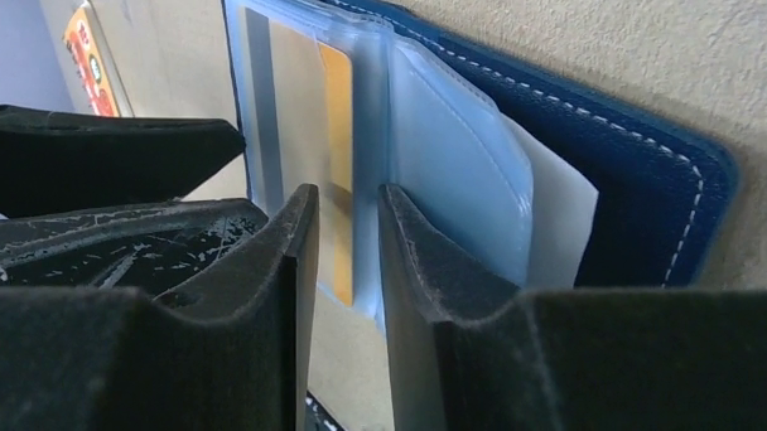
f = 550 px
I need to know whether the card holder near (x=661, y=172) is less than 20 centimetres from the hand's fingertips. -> yes
